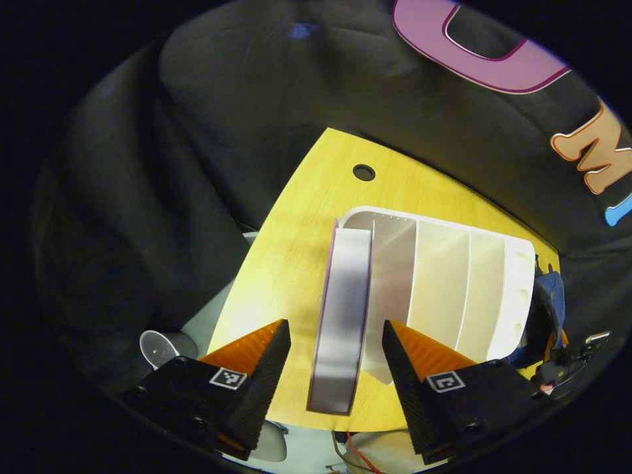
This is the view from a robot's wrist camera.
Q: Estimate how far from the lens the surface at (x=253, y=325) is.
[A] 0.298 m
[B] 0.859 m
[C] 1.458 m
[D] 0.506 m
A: A
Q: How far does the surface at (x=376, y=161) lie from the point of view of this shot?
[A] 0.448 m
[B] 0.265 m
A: A
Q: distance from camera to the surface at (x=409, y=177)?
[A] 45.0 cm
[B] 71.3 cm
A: A
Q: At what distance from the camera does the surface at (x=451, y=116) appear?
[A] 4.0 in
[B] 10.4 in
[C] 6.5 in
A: B
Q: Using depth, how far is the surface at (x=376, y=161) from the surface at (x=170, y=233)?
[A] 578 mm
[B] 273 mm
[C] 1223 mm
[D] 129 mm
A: A
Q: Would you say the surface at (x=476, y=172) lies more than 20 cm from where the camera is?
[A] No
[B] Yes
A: B
